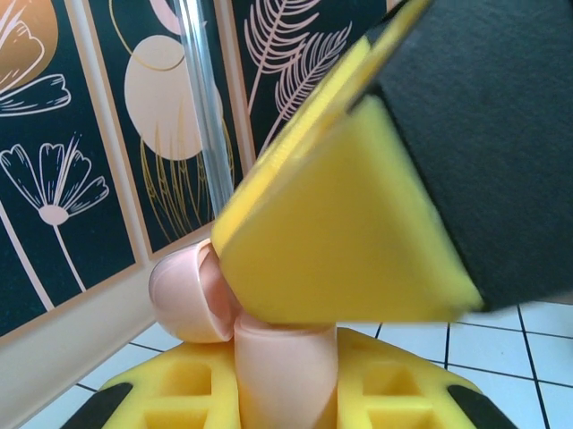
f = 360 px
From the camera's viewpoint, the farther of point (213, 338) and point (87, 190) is point (87, 190).
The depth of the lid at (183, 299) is 6.5cm.
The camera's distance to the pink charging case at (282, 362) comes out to 6.0cm.
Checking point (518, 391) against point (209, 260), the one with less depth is point (209, 260).
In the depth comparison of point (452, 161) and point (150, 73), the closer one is point (452, 161).
